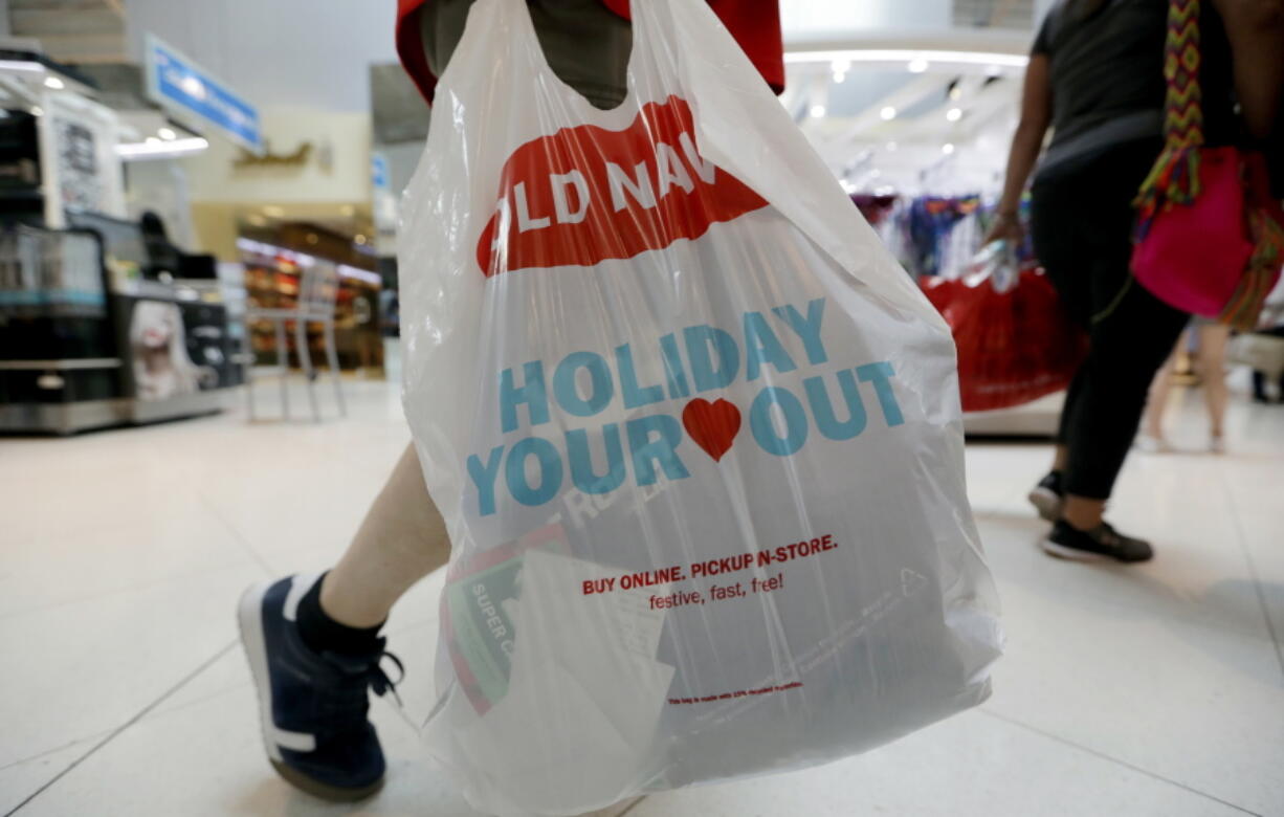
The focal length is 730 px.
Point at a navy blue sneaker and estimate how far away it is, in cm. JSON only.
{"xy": [312, 697], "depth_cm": 83.1}
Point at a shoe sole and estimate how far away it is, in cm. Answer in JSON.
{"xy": [265, 701], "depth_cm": 84.7}
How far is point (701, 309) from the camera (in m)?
0.628
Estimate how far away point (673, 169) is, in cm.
65.2
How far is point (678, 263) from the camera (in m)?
0.635
